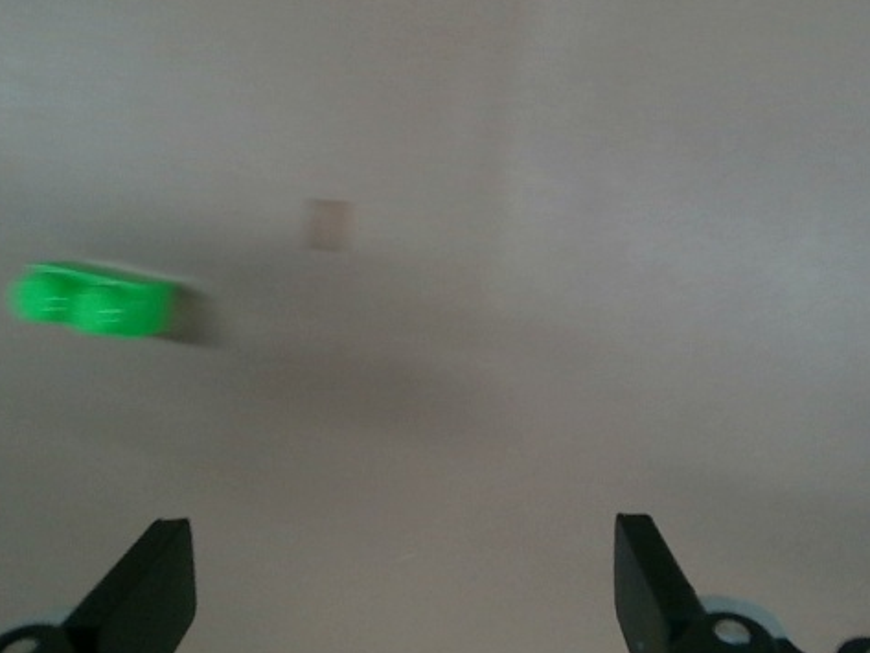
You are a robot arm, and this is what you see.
Forward gap along the gripper's pointing direction between gripper tips and the green two-stud brick at [92, 298]? A rough figure will do. Answer: 8 inches
I'm trying to aim at the green two-stud brick at [92, 298] — tell me the sideways and up/down shift. A rough figure will do. Answer: left 7 inches, up 1 inch
